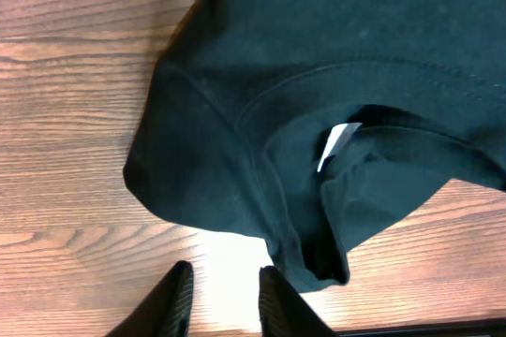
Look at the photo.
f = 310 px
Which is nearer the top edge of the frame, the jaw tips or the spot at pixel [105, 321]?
the jaw tips
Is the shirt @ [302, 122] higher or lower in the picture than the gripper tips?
higher
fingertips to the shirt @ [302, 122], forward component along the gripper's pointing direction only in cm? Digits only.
13.4
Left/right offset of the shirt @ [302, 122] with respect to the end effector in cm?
right: 5.2
